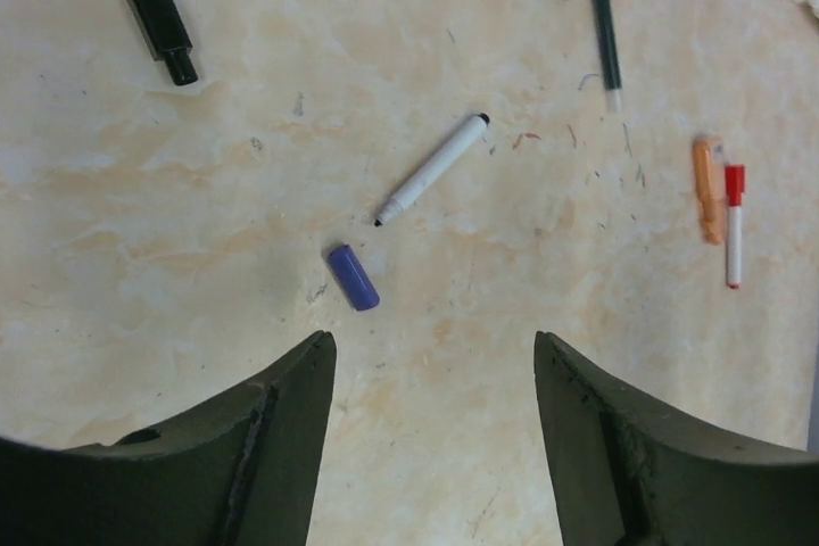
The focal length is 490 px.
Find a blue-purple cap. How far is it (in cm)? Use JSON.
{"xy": [352, 276], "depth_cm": 22.5}
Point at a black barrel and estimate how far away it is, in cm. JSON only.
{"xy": [168, 39], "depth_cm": 17.4}
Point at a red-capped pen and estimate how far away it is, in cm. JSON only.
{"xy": [733, 221], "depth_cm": 41.0}
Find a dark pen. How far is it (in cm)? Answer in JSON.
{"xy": [606, 52], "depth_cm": 30.7}
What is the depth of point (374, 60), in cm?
22.7
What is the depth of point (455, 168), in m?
0.26
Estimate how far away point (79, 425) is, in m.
0.18
